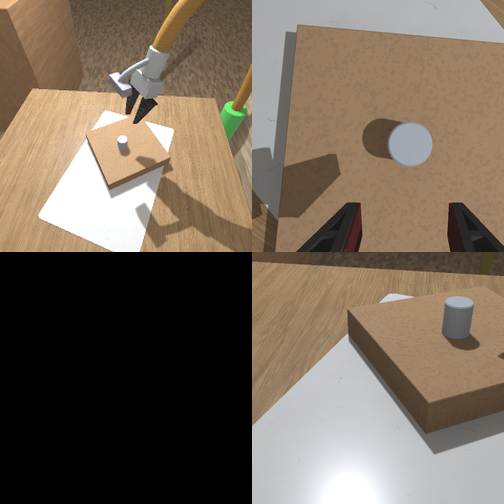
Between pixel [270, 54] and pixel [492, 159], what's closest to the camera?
The closer one is pixel [492, 159].
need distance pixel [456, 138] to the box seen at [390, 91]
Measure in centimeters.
It comes to 7.3 cm.
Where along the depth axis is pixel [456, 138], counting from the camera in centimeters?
Roughly 24.7 cm.
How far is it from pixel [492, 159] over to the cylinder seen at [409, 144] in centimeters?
Just about 8.7 cm.
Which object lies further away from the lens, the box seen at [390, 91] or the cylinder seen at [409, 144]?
The box.
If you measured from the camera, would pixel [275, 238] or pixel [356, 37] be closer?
That would be pixel [356, 37].
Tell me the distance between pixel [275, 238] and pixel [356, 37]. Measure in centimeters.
Approximately 21.3 cm.
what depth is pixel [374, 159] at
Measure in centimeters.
It's 25.3 cm away.
